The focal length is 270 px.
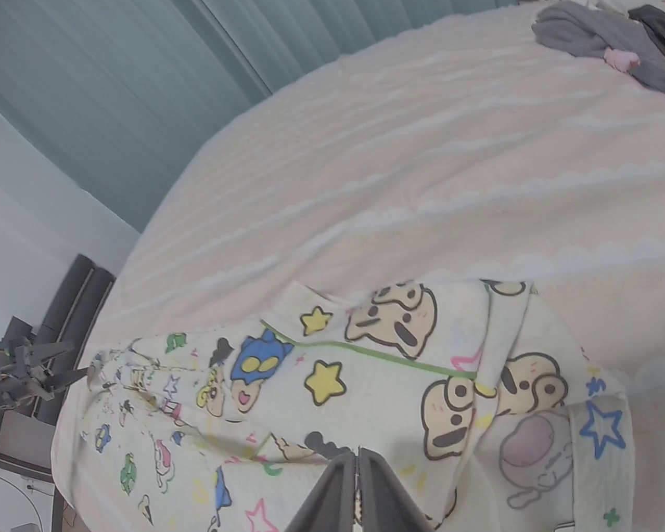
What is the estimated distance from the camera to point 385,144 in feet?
1.021

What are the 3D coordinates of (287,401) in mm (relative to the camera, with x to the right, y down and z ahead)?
(-25, 72, 133)

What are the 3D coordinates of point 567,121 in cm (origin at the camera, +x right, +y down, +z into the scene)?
(22.0, -15.1, 19.4)

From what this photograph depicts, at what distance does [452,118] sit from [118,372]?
50.2cm

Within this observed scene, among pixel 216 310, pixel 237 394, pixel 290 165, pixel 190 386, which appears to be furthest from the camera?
pixel 290 165

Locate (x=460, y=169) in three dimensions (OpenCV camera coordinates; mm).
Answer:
(110, -87, 219)

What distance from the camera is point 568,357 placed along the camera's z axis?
0.092m

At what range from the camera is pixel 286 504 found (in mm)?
101

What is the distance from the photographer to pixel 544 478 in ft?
0.244

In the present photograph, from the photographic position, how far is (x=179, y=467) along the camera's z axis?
16.0 cm

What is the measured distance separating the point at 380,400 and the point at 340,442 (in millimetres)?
29

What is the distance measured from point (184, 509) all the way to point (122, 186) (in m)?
2.443

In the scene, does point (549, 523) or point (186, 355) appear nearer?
point (549, 523)

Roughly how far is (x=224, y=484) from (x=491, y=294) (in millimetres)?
179

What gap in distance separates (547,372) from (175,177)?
2230mm

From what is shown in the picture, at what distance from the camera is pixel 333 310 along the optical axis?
0.175 meters

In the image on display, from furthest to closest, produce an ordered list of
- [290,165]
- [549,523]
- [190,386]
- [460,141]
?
[290,165]
[460,141]
[190,386]
[549,523]

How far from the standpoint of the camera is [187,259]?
1.414ft

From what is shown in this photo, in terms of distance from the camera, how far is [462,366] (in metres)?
0.103

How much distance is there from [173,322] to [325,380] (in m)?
0.291

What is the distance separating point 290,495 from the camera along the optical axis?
0.103m

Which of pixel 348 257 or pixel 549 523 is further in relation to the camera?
pixel 348 257

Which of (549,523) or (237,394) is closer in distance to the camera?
(549,523)
